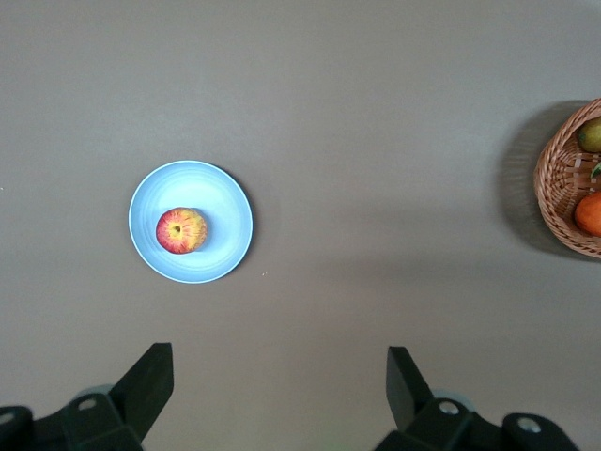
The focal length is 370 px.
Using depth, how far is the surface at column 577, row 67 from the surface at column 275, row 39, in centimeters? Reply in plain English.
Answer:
The straight-line distance between the surface at column 577, row 67 and the surface at column 275, row 39 is 47.5 cm.
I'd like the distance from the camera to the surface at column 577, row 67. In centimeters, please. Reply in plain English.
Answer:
Measured from the camera, the surface at column 577, row 67 is 56.7 cm away.
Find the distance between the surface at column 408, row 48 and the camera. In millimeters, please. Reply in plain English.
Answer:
The surface at column 408, row 48 is at a depth of 561 mm.
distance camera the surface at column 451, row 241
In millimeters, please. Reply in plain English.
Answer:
Seen from the camera, the surface at column 451, row 241 lies at a depth of 612 mm.
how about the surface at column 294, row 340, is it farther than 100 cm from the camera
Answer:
no
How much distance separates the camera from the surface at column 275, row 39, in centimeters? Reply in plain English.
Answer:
The surface at column 275, row 39 has a depth from the camera of 55.9 cm.
